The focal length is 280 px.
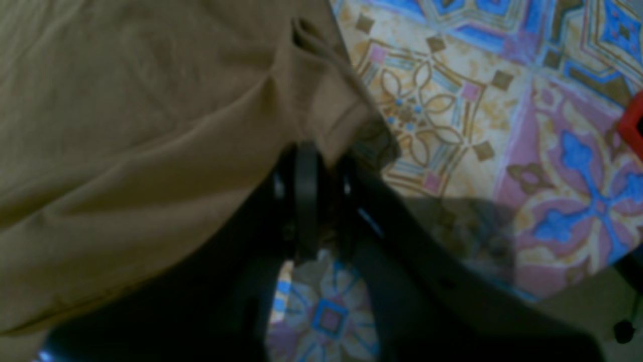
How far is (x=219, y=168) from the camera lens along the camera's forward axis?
128 mm

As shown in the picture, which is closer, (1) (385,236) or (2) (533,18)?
(1) (385,236)

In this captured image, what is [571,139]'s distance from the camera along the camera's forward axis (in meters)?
0.128

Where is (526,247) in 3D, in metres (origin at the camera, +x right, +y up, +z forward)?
(0.093, -0.030, 0.124)

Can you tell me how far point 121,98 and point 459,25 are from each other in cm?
16.6

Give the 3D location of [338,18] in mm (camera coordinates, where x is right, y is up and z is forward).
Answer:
(9, 79, 134)

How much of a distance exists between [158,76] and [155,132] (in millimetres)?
28

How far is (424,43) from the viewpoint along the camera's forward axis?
13.2cm

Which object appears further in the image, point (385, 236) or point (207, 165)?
point (207, 165)

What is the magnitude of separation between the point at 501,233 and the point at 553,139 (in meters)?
0.051

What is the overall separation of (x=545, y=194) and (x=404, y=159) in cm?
6.7

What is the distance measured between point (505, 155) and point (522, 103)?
1.04 inches

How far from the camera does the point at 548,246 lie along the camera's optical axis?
0.406ft

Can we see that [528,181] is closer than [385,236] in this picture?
No

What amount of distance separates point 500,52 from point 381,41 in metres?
0.057

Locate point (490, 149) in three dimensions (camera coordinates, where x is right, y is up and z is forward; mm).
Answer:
(79, 15, 127)

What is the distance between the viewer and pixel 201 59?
0.133 m

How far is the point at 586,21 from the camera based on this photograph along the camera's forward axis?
13.1cm

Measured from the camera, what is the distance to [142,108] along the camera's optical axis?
0.431 ft

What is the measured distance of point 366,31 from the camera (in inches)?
5.23

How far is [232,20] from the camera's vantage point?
132 millimetres
